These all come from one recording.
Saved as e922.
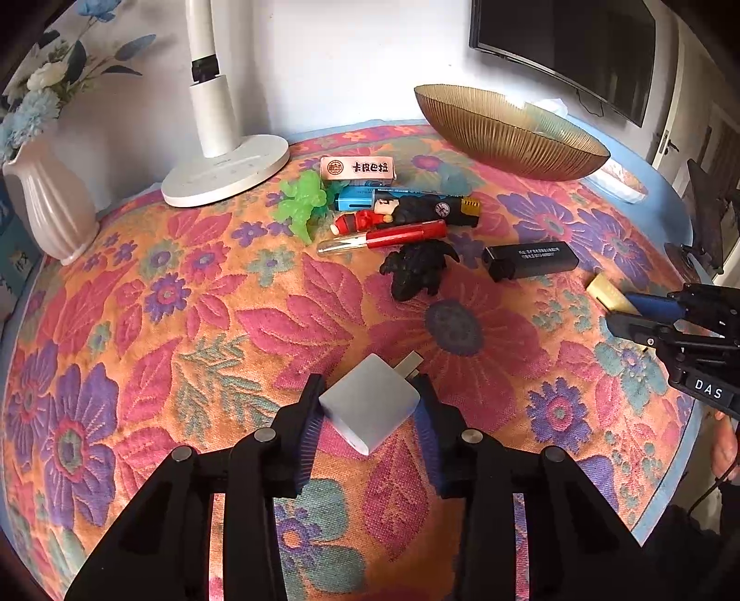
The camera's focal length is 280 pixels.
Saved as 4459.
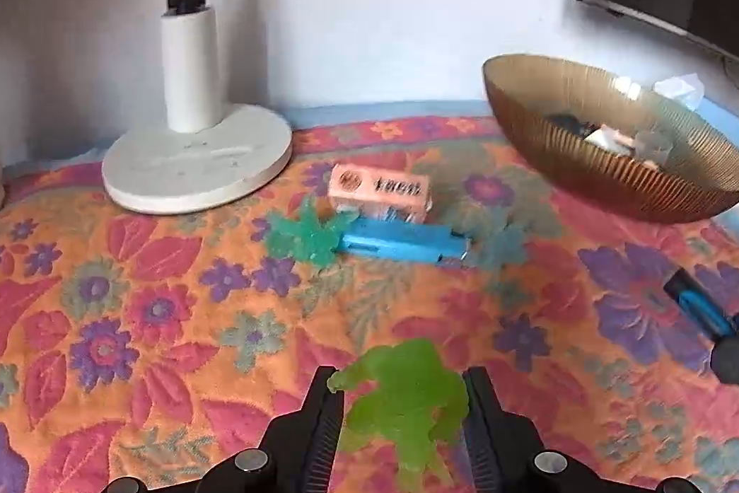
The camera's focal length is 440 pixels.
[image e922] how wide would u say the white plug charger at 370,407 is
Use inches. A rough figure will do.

1

